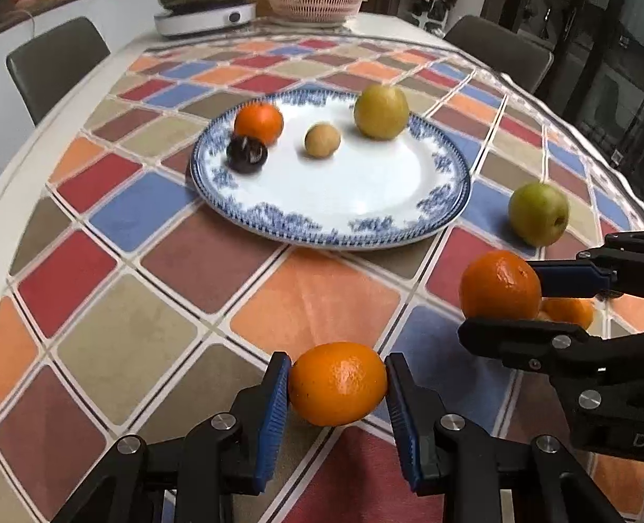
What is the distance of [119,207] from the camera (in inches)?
8.05

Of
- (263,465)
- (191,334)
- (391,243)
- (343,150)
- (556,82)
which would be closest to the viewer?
(263,465)

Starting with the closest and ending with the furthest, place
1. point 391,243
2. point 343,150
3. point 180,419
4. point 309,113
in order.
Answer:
point 180,419, point 391,243, point 343,150, point 309,113

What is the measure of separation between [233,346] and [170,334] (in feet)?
0.12

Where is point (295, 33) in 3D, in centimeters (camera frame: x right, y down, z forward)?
(-6.1, -48.4, 56.4)

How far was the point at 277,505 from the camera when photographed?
0.10 meters

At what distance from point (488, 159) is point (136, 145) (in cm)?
34.2

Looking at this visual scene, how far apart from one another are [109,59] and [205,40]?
22.6cm

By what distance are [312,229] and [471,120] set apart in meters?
0.29

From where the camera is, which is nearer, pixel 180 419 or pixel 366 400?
pixel 366 400

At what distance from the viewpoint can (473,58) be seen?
0.62m

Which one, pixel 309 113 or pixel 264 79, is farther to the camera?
pixel 264 79

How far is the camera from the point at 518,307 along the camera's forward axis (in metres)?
0.12

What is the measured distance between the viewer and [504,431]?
0.418 ft

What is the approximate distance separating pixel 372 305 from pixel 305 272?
1.63 inches

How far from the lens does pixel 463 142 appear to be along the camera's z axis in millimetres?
299

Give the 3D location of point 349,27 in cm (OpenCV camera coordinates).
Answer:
(6.1, -59.3, 66.2)

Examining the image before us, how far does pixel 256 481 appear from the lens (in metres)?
0.06

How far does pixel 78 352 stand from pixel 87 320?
0.065 ft

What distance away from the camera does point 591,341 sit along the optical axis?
7.9 cm

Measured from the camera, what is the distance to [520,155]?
0.30 metres

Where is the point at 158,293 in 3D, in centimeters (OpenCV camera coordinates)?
(-9.1, 1.7, 16.4)
